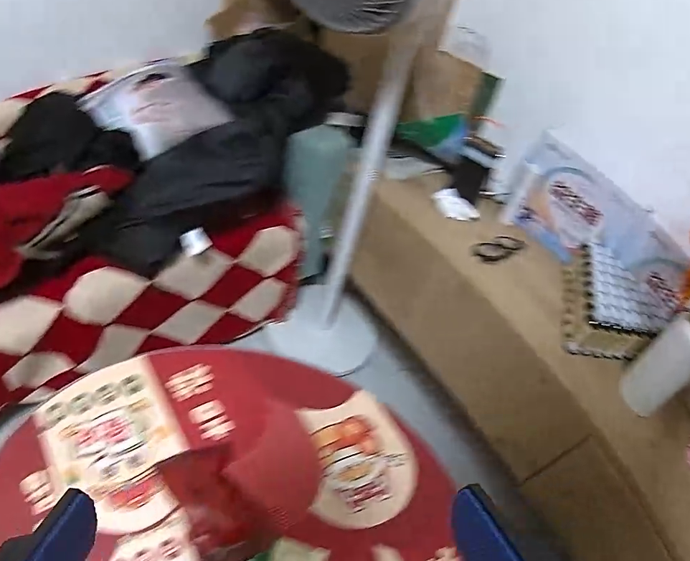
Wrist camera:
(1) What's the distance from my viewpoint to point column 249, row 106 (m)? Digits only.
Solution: 0.774
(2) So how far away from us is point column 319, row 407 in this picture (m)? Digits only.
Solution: 0.508
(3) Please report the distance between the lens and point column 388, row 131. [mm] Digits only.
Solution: 797
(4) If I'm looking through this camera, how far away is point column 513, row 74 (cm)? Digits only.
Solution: 96.3
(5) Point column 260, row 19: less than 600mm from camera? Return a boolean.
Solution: false
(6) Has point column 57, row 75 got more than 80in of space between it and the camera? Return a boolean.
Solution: false
